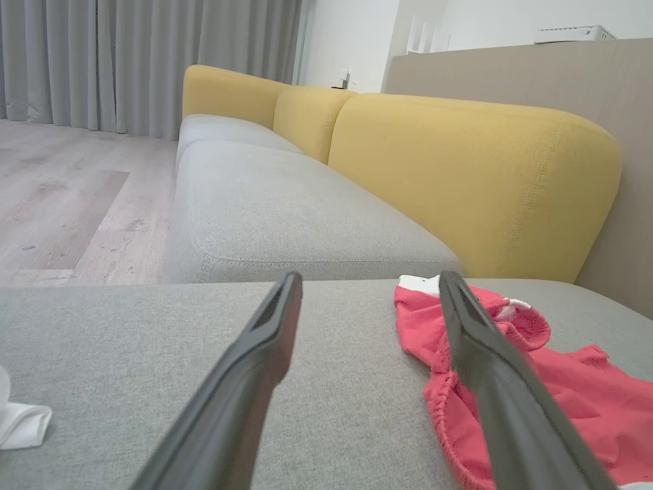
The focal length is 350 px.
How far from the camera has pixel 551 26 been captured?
3.859ft

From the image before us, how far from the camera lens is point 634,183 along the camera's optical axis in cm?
70.2

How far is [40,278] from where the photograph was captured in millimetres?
967

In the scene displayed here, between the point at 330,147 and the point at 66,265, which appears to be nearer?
the point at 66,265

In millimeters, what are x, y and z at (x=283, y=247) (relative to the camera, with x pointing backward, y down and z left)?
(-575, 4, 69)

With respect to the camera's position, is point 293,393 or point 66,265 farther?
point 66,265

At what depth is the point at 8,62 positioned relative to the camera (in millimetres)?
2722

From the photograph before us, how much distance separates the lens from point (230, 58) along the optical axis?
3.196 meters

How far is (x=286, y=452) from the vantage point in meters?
0.198

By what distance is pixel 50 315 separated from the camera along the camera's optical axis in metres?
0.295

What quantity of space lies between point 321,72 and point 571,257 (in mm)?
2420

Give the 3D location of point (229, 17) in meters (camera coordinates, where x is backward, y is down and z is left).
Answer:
(-3.071, -1.941, 0.824)

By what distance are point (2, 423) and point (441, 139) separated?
3.014ft

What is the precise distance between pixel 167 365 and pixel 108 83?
11.402ft

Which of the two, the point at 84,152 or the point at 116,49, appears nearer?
the point at 84,152

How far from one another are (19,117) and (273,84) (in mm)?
2009

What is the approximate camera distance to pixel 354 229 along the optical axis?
678 millimetres

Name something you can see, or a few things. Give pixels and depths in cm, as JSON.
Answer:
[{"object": "shorts", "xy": [594, 412], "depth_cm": 23.7}]
